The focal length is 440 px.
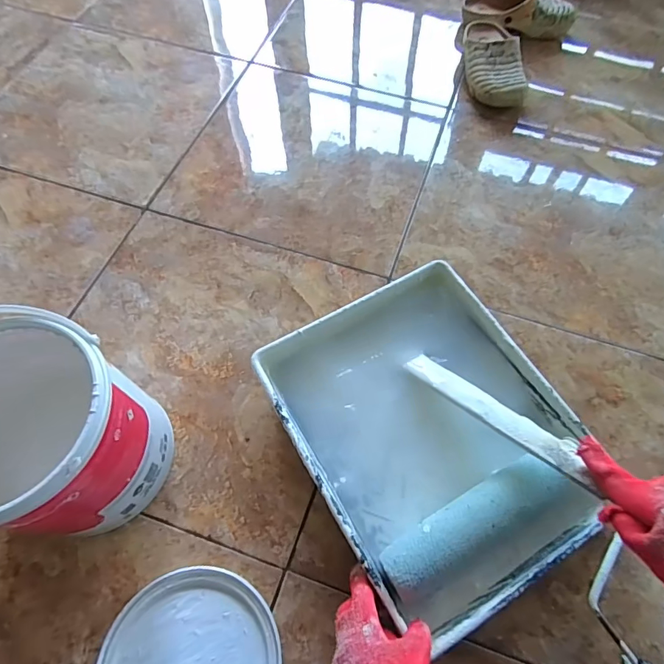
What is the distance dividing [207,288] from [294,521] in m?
0.343

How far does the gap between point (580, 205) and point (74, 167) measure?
837 mm

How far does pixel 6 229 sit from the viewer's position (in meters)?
0.697

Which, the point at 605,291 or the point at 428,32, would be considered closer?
the point at 605,291

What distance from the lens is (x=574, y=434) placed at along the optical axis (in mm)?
480

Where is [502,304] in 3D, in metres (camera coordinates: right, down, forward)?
(0.245, -0.040, 0.624)

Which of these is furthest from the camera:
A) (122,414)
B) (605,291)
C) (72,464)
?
(605,291)

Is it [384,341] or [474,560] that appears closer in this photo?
[474,560]

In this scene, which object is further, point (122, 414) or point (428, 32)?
point (428, 32)

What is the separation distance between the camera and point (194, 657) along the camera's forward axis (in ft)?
1.443

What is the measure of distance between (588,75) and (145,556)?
1085 mm

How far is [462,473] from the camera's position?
1.598 ft

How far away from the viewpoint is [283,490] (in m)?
0.514

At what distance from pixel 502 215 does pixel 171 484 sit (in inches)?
24.24

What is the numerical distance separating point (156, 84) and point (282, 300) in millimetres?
547

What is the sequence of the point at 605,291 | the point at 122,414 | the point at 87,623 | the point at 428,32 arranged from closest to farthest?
the point at 122,414, the point at 87,623, the point at 605,291, the point at 428,32

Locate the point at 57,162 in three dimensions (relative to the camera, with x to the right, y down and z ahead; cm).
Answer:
(-45.9, -28.4, 75.9)

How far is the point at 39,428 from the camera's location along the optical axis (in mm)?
507

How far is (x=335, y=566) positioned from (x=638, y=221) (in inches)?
27.05

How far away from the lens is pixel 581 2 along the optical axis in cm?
97.4

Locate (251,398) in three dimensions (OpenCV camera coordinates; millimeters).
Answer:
(-102, 85, 565)

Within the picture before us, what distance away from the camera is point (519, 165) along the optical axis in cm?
74.5

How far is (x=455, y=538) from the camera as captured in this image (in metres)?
0.408
